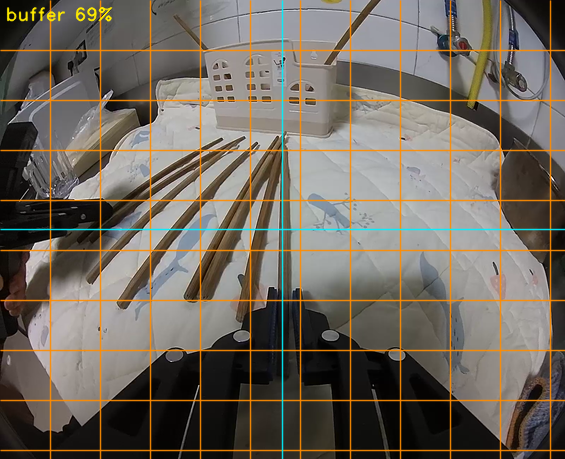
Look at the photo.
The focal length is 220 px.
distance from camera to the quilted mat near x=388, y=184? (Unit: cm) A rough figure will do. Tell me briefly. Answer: The depth is 20 centimeters.
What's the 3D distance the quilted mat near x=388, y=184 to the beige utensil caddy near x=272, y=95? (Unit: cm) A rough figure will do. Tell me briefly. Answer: Around 19 centimeters, point to point.
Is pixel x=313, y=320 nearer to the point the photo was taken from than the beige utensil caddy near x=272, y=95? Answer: yes
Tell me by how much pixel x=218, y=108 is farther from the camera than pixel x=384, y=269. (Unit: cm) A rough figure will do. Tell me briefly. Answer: by 16 centimeters
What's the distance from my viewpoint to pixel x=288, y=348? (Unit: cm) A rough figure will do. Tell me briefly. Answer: Looks like 11 centimeters.
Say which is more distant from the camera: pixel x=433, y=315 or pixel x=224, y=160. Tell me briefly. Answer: Pixel x=224, y=160 is more distant.
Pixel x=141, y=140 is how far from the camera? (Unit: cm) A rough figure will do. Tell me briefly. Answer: Somewhere near 32 centimeters.
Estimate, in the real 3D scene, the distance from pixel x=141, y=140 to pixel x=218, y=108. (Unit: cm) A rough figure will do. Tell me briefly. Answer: Straight line: 17 centimeters.
